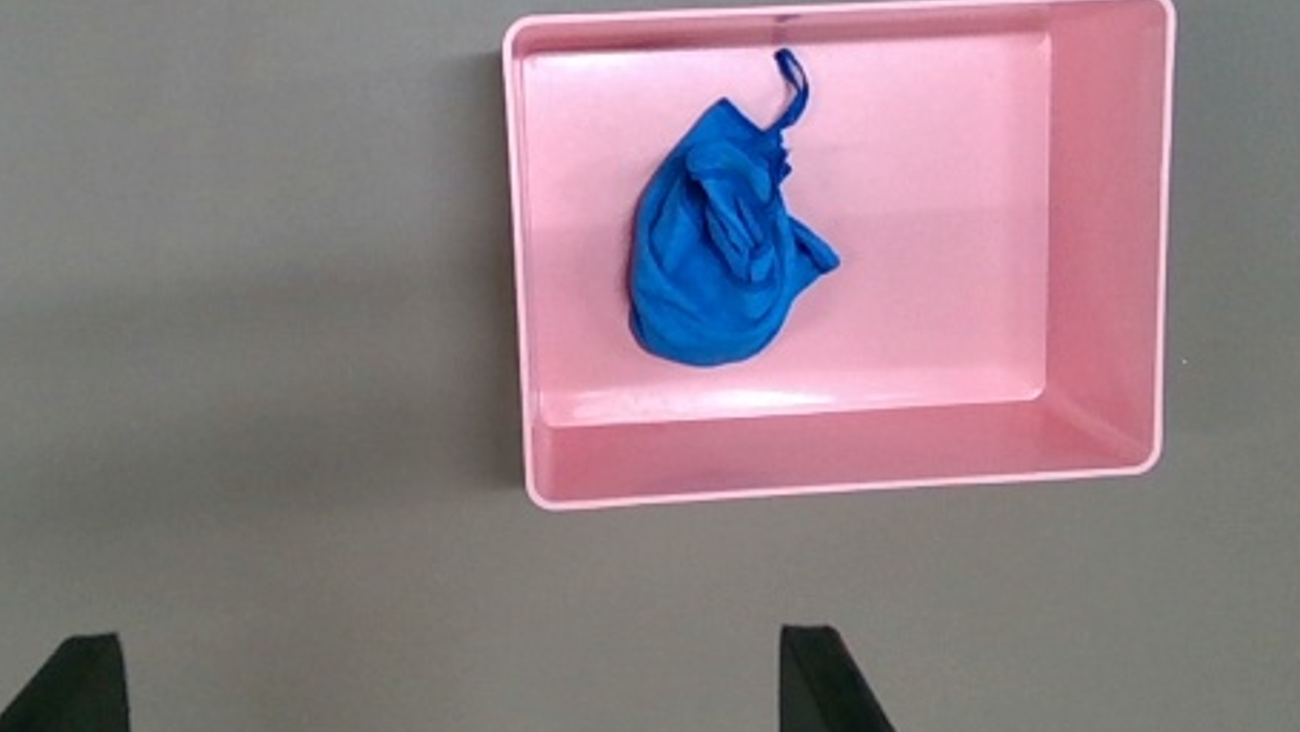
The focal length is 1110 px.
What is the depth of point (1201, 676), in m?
0.664
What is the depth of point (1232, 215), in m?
0.626
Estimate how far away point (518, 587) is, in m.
0.649
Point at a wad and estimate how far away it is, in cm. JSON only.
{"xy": [724, 258], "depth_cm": 58.4}
